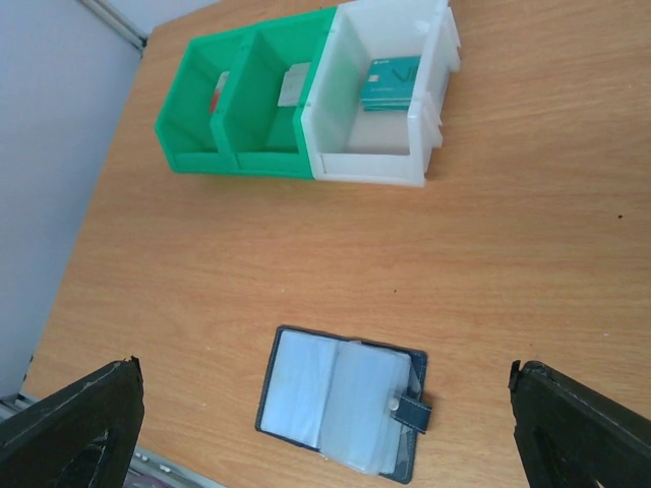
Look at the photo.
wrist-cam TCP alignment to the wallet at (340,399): 13 mm to the right; 204 mm down
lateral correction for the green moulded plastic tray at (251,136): Left
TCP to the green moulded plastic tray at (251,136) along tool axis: 430 mm
